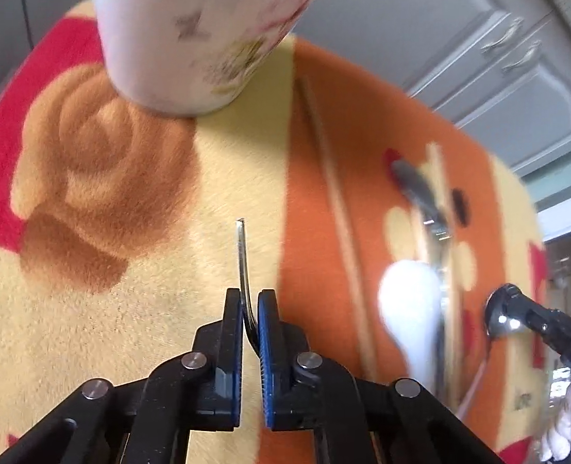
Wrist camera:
Q1. Depth estimate for pixel <514, 180>, please. (in inches)
A1. roughly 13.5 inches

Q2. What distance is pixel <88, 31> from the camera at? (in inches)
A2. roughly 5.9 inches

Q3. Am I right that pixel <64, 240> is closer to the camera than pixel <341, 212>, or not?
A3. yes

Q4. How far does pixel <50, 289> sit from pixel <228, 173>? (in inches)
A4. roughly 4.2 inches

Q5. Please report the distance between the lens and pixel <50, 289>. (in inches)
A5. roughly 4.3 inches

Q6. distance camera pixel <228, 173>
(in inches)
A6. roughly 6.4 inches

Q7. How far apart, point to point, are pixel <514, 180> and pixel <88, 31>? (in inches)
A7. roughly 19.1 inches

Q8. How far is pixel <187, 179> from where the picture was taken? (in inches)
A8. roughly 6.0 inches

